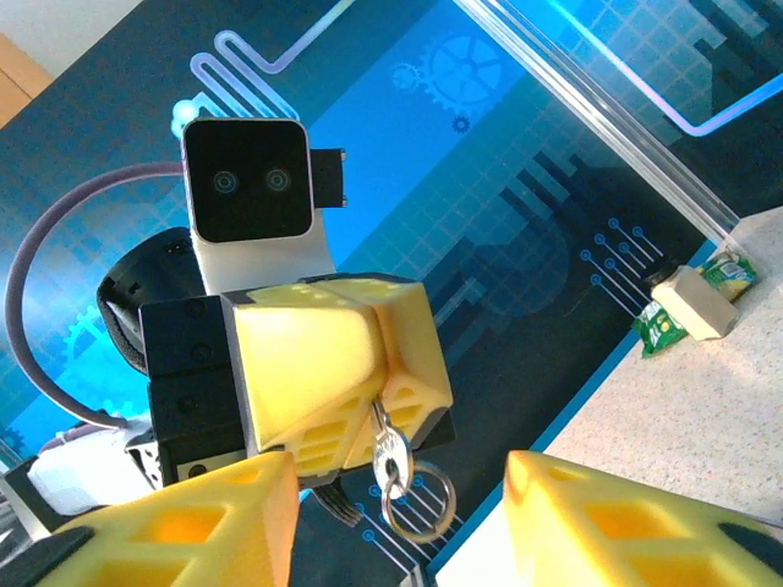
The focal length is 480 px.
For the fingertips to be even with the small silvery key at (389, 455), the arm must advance 0.6 centimetres.
